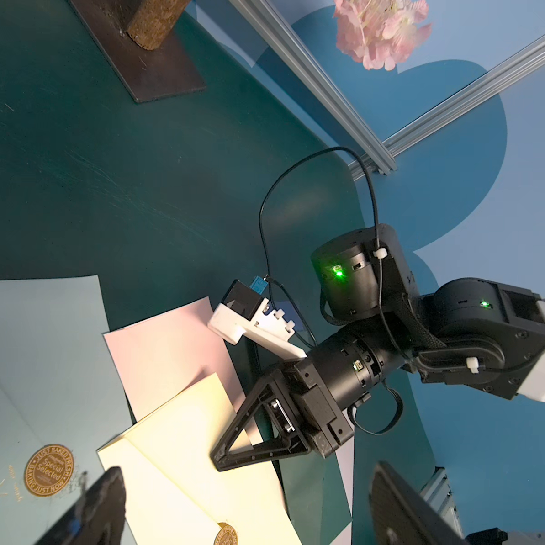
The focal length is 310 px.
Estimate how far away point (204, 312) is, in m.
0.29
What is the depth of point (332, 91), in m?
0.53
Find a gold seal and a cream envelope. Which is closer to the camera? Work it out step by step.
Gold seal: at (49, 466), depth: about 17.8 cm
Cream envelope: at (174, 437), depth: about 23.9 cm
Depths: 17.8 < 23.9
Closer to the camera: gold seal
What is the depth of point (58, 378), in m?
0.19
